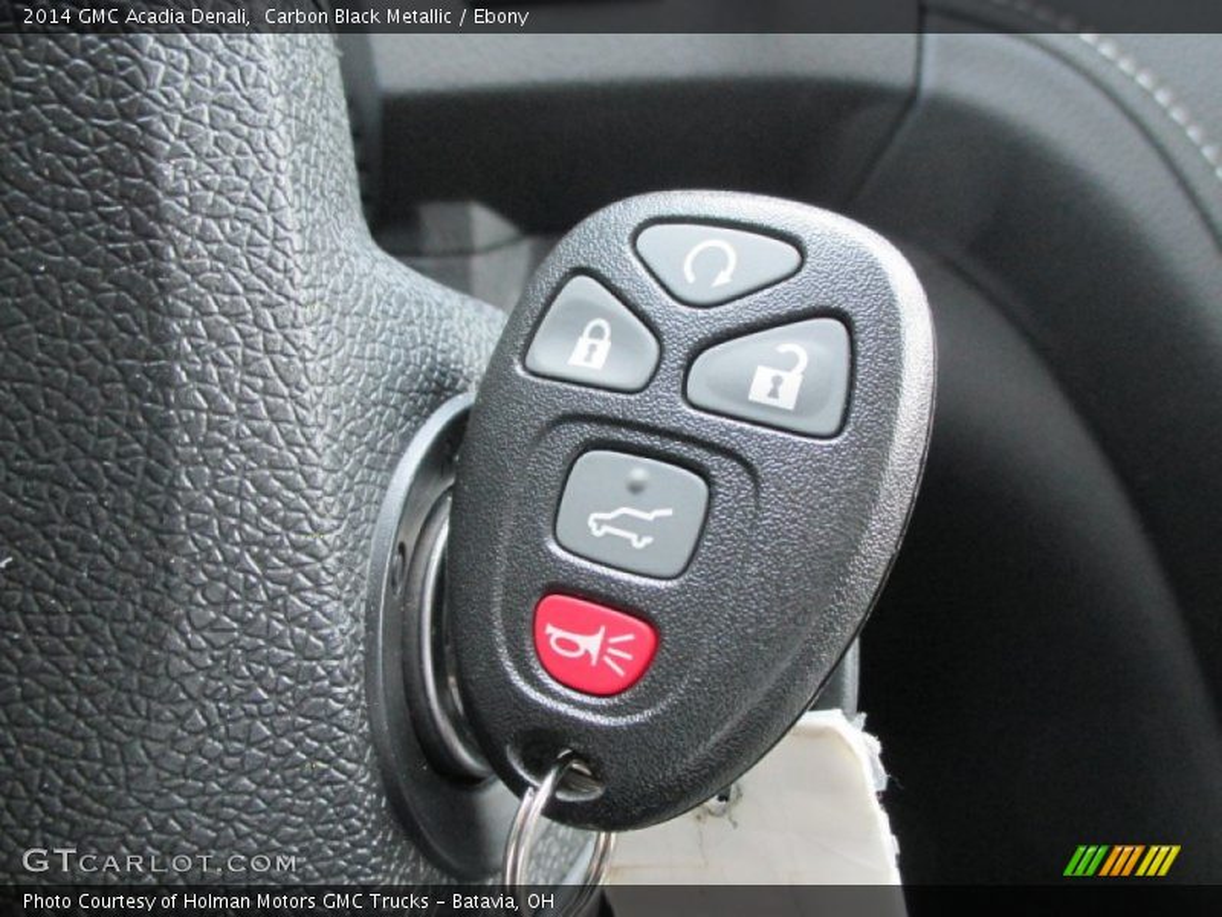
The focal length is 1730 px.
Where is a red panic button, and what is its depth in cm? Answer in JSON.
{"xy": [591, 645], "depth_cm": 16.1}
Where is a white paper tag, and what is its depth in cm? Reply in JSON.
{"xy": [779, 821], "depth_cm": 18.2}
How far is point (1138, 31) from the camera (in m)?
0.220
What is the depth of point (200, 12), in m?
0.164
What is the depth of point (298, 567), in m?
0.159
